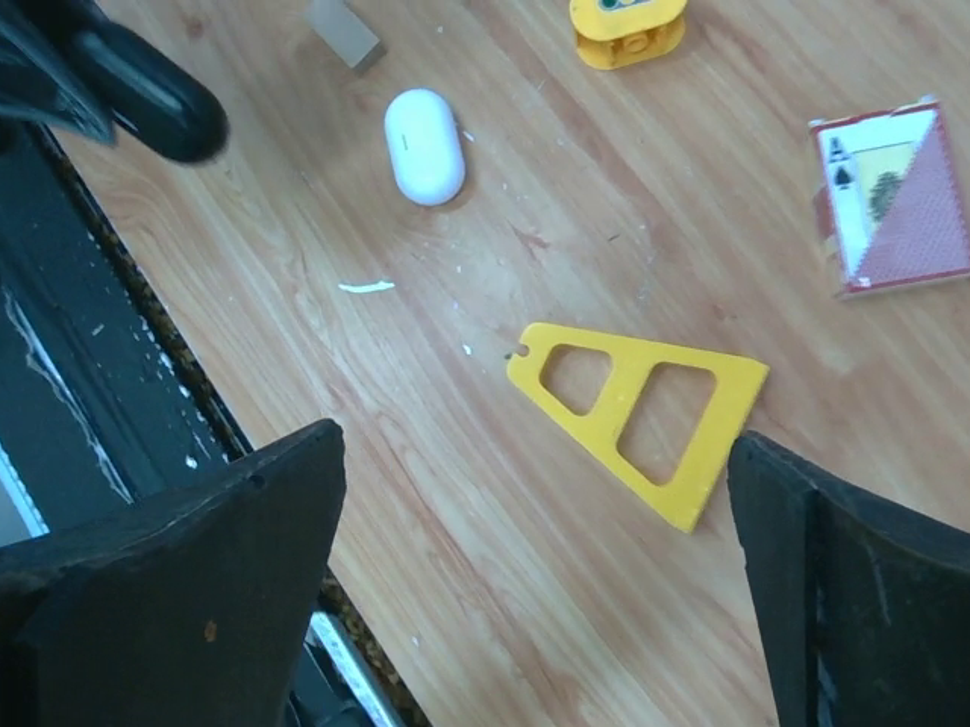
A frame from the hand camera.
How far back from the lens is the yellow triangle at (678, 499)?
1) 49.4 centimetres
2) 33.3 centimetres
2)
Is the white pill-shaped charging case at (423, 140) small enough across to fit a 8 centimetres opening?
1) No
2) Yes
2)
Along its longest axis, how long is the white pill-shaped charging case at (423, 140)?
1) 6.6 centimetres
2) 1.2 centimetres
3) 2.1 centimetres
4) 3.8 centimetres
1)
